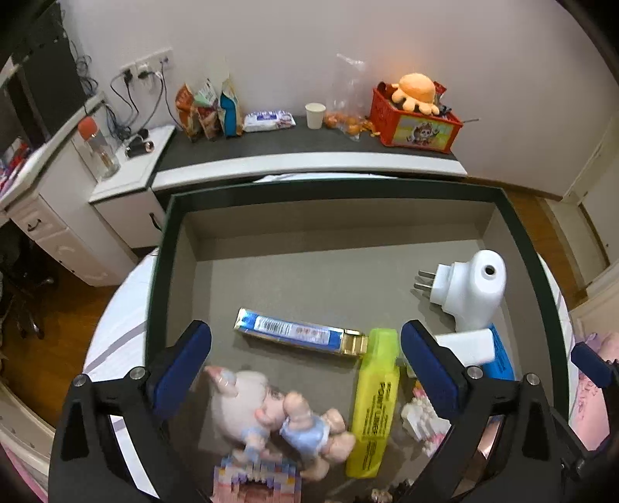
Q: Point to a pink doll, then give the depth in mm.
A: [267, 410], 93 mm
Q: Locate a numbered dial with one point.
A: The camera can't see the numbered dial from here.
